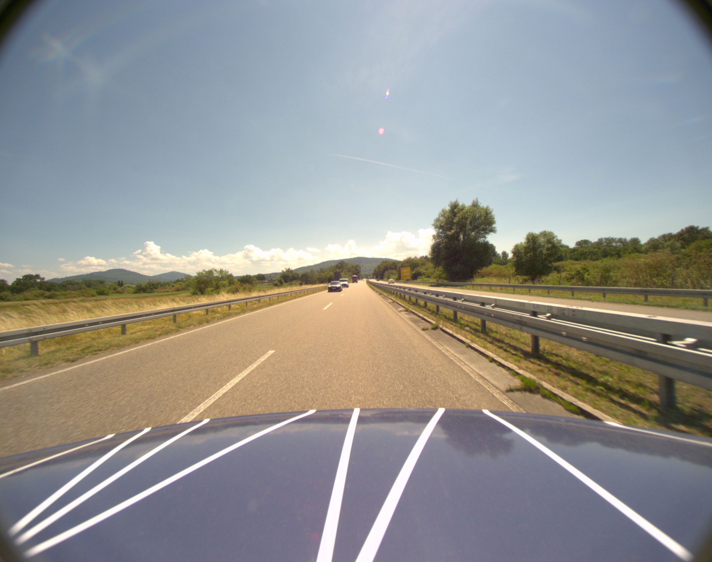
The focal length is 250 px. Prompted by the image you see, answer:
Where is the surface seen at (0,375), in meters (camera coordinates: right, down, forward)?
(-6.59, 1.69, 4.61)

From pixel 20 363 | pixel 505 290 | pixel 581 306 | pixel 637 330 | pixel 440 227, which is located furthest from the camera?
pixel 440 227

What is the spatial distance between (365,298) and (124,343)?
1706 cm

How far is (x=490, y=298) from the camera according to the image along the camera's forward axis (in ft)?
62.9

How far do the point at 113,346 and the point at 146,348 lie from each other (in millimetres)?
739

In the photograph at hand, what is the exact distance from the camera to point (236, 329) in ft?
30.4

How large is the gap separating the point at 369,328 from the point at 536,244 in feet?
181

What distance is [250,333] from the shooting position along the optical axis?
27.7ft

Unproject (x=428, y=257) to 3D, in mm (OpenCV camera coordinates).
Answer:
(13854, -5156, 48782)

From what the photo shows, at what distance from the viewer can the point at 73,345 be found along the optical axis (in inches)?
293

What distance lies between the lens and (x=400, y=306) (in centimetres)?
1444

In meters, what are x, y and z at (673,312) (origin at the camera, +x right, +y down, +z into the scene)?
(12.84, 1.15, 10.14)

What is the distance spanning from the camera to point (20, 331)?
6892 mm

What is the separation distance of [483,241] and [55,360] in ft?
156

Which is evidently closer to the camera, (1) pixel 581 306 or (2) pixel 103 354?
(2) pixel 103 354

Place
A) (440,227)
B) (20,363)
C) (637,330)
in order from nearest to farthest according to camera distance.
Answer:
(20,363), (637,330), (440,227)

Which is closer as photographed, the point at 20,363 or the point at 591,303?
the point at 20,363

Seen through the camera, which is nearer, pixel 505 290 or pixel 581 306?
pixel 581 306

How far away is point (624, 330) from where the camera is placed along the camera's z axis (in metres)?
7.26

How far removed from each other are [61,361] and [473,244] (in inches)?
1703

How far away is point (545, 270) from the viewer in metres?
49.4

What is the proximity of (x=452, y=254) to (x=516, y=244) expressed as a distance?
64.5 feet

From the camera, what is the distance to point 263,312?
1422 centimetres
